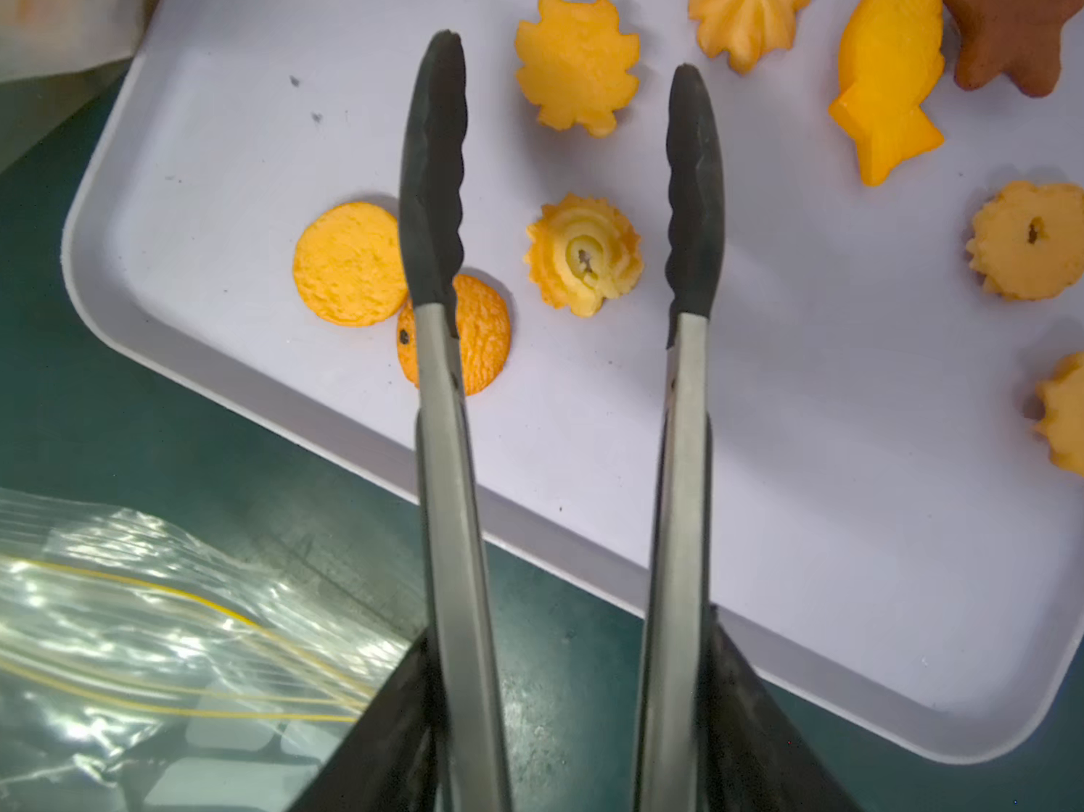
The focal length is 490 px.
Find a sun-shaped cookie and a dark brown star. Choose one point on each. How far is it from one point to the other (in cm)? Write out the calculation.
Sun-shaped cookie: pixel (579, 57), depth ≈ 17.1 cm
Dark brown star: pixel (1009, 0), depth ≈ 16.6 cm
Offset across the image ≈ 14.8 cm
Depth offset = 17.1 - 16.6 = 0.5 cm
Straight-line distance = sqrt(offset across the image^2 + depth offset^2) = sqrt(14.8^2 + 0.5^2) = 14.8 cm
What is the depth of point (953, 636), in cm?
18.5
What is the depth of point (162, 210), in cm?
18.4
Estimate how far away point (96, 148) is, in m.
0.187
